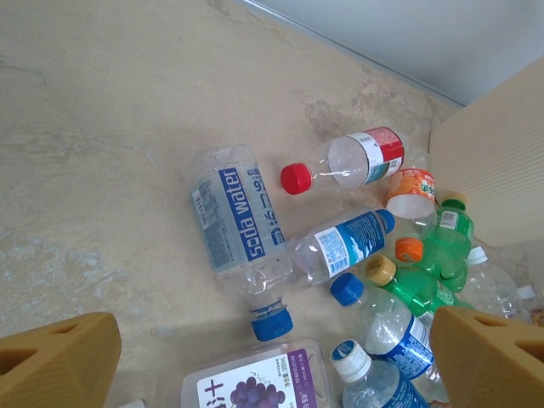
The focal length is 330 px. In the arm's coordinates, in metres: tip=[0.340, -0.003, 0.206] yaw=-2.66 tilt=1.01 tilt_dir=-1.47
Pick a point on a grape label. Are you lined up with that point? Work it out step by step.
Grape label: at (255, 387)
Spot straight below the gripper: (137, 345)
Error right in the image ≈ 0.078 m
Error up in the image ≈ -0.026 m
Image right, in the arm's axes = (cos(yaw), sin(yaw)) = (cos(-2.66), sin(-2.66)) = (-0.886, -0.463)
Image up, in the arm's axes = (-sin(yaw), cos(yaw)) = (0.463, -0.886)
Move = error right × image right + error up × image up = 0.078 × (-0.886, -0.463) + (-0.026) × (0.463, -0.886) = (-0.081, -0.013) m
New position = tip + move = (0.340, -0.003) + (-0.081, -0.013) = (0.259, -0.016) m
Length of the move = √((-0.081)² + (-0.013)²) = 0.082 m
Lined up (within 0.02 m)? 0.082 ≥ 0.02, so no
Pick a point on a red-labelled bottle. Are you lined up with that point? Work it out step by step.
Red-labelled bottle: at (361, 157)
Spot straight below the gripper: (137, 345)
Error right in the image ≈ 0.190 m
Error up in the image ≈ 0.192 m
Image right, in the arm's axes = (cos(yaw), sin(yaw)) = (cos(-2.66), sin(-2.66)) = (-0.886, -0.463)
Image up, in the arm's axes = (-sin(yaw), cos(yaw)) = (0.463, -0.886)
Move = error right × image right + error up × image up = 0.190 × (-0.886, -0.463) + 0.192 × (0.463, -0.886) = (-0.079, -0.258) m
New position = tip + move = (0.340, -0.003) + (-0.079, -0.258) = (0.261, -0.261) m
Length of the move = √((-0.079)² + (-0.258)²) = 0.270 m
Lined up (within 0.02 m)? 0.270 ≥ 0.02, so no
